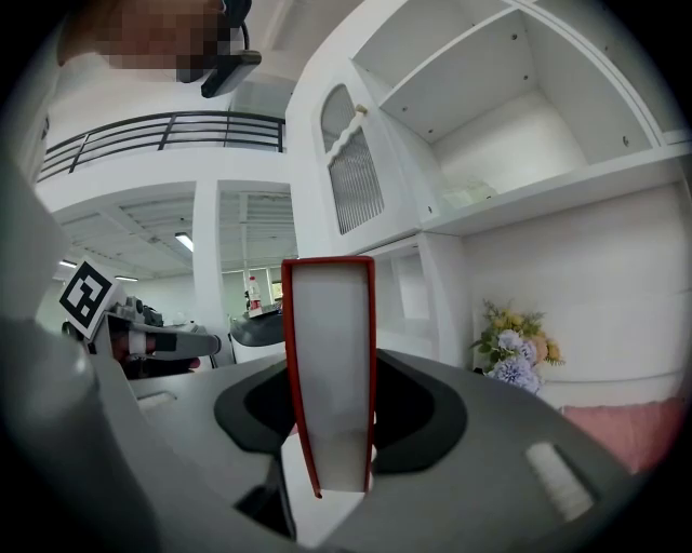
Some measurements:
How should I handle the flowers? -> Hold them gently by the stems so the petals aren't crushed.
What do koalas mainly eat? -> Eucalyptus leaves
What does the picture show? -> A gripper holds a thick book with a red cover in front of an open white cabinet, with flowers to the right and a black railing above.
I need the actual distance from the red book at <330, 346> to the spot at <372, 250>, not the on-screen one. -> 0.337 meters
